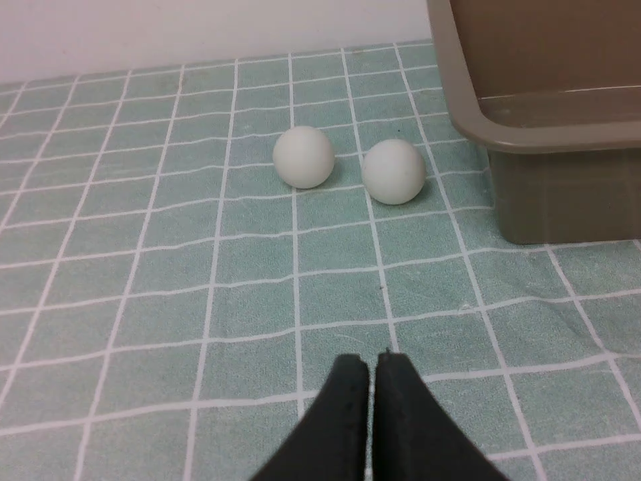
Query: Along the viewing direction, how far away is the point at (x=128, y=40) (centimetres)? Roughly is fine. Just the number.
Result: 56
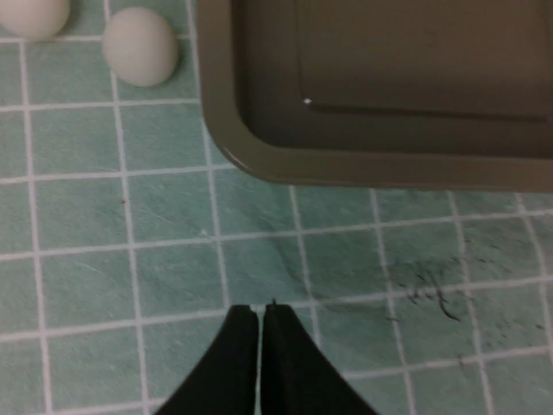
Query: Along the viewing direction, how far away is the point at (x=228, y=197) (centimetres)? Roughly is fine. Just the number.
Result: 29
